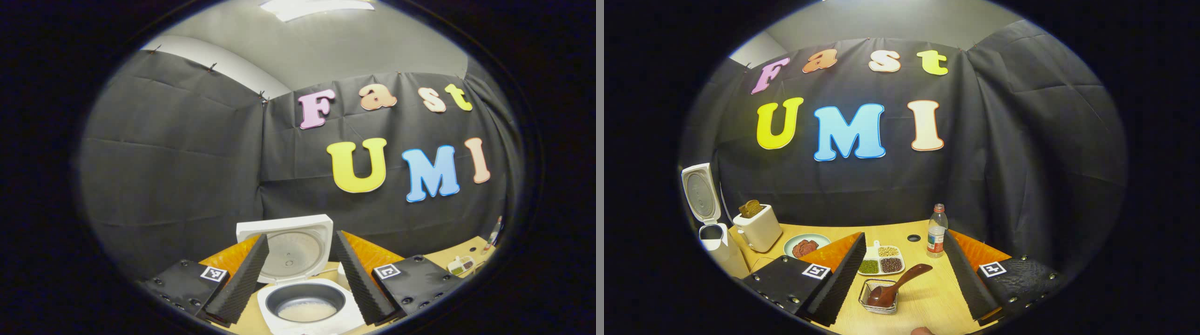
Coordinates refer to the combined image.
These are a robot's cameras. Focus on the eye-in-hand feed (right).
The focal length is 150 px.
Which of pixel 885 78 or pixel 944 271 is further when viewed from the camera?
pixel 885 78

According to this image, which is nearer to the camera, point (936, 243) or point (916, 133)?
point (936, 243)

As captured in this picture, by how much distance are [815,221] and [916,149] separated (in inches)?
25.75

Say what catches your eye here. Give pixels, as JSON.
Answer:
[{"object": "desk", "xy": [930, 299]}, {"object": "holder", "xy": [890, 310]}]

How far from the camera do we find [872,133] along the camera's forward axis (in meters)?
0.664

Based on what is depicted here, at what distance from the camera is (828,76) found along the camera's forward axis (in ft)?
1.980

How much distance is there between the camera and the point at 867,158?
667 millimetres

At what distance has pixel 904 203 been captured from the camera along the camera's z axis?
706mm

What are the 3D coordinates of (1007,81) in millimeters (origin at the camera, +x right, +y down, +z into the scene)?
(568, -534, 533)

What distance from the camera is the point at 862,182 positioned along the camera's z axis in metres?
0.667

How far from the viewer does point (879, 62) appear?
653mm

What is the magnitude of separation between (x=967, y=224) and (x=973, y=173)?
29.3 cm

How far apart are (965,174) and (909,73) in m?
0.692

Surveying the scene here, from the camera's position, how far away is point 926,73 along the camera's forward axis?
0.707 m

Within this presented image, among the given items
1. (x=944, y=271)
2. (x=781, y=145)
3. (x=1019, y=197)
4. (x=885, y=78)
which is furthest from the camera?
(x=885, y=78)

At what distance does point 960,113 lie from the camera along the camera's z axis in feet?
2.397

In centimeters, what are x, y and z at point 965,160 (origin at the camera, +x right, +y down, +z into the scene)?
(31.0, -3.9, 69.2)

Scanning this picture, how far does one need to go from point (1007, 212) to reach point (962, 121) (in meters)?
0.545
